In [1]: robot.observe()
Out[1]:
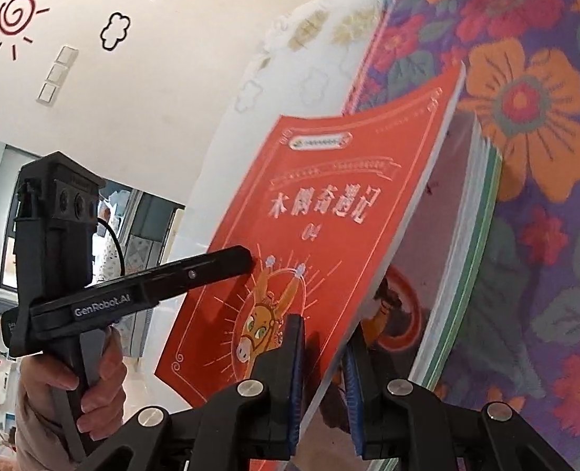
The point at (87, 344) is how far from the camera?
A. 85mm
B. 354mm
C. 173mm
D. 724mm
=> C. 173mm
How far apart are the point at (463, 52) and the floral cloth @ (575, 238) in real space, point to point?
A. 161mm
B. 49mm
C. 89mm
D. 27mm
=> A. 161mm
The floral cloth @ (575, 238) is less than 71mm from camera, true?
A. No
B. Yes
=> A. No
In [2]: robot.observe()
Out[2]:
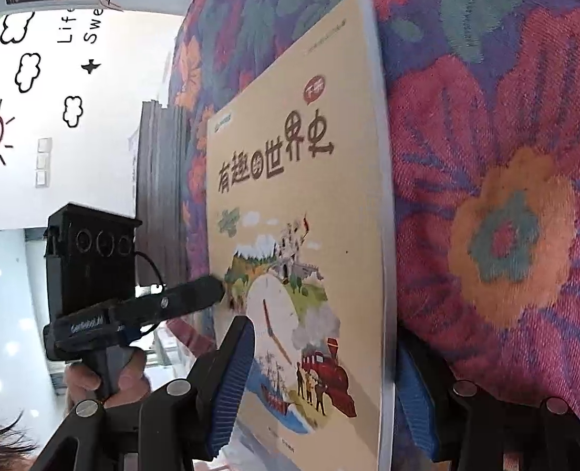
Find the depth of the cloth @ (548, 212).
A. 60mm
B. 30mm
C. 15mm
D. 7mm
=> A. 60mm
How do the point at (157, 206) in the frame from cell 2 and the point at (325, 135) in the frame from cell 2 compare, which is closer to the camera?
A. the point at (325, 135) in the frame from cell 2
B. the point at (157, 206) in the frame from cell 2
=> A. the point at (325, 135) in the frame from cell 2
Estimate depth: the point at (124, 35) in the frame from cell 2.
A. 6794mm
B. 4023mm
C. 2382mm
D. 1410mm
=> D. 1410mm
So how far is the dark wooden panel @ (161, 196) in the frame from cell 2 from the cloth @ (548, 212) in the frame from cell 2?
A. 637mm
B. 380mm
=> B. 380mm
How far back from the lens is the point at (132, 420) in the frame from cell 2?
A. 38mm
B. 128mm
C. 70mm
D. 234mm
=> C. 70mm
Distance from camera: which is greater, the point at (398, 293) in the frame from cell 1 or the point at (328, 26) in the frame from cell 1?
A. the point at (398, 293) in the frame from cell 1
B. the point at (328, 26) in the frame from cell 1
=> B. the point at (328, 26) in the frame from cell 1
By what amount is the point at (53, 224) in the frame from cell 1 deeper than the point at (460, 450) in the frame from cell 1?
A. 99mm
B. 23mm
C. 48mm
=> A. 99mm
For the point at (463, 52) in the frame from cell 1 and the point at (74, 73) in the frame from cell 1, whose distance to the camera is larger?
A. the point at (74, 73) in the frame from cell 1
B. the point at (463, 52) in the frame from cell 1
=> A. the point at (74, 73) in the frame from cell 1
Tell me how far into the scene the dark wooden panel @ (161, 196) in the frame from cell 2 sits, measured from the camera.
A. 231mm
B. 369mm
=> B. 369mm
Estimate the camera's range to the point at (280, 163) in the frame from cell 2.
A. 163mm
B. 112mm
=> A. 163mm
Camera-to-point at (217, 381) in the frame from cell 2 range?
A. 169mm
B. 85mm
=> B. 85mm
